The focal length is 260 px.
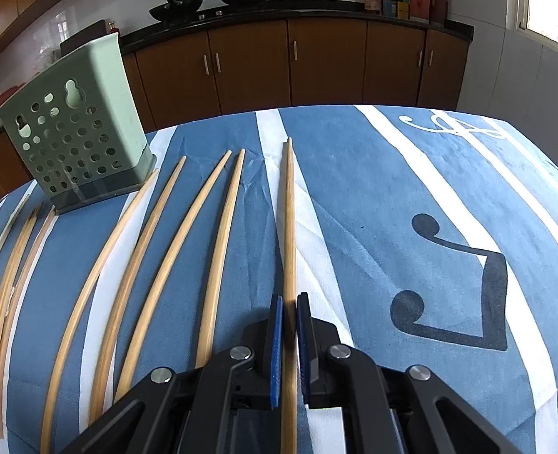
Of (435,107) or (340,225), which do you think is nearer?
(340,225)

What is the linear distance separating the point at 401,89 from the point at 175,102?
128.7cm

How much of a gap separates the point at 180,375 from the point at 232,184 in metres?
0.154

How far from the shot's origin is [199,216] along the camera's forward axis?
182mm

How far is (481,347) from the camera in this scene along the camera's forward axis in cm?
9.8

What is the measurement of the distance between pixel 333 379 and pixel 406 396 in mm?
24

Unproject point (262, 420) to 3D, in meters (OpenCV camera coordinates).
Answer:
(-0.009, 0.086, 0.091)

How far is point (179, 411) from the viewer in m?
0.059

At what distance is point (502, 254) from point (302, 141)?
0.208 m

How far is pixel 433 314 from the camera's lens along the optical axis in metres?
0.117

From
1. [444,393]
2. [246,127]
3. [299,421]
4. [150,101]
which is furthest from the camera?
[150,101]

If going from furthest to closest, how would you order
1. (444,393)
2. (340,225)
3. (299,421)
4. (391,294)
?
(340,225), (391,294), (299,421), (444,393)

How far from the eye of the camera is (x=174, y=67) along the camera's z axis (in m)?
1.029

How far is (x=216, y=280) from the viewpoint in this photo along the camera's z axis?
0.462ft

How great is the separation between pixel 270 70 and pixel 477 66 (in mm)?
1294

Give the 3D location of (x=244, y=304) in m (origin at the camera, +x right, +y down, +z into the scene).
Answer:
(-0.019, 0.041, 0.134)

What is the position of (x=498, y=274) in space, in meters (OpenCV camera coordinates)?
(0.151, 0.031, 0.127)

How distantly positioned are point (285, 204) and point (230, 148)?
0.332 feet

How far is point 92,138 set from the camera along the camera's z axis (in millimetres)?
166

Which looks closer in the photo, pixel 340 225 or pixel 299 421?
pixel 299 421

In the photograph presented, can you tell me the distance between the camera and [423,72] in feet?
3.807

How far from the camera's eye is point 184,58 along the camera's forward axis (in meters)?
1.006

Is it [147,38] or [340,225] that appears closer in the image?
[340,225]
